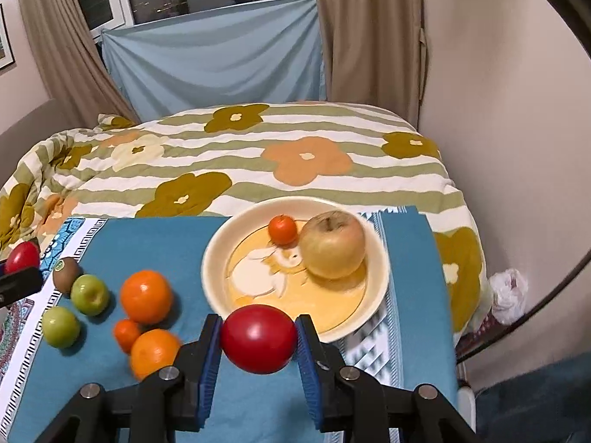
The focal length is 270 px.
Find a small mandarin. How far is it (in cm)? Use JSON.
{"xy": [282, 229], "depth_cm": 31.0}
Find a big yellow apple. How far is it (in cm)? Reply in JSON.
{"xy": [333, 244], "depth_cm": 24.2}
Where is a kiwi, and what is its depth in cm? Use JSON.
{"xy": [66, 272], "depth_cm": 31.6}
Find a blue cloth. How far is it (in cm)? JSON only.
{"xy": [170, 242], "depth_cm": 37.1}
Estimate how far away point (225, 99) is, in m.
1.38
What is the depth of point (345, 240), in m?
0.24
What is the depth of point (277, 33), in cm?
104.3
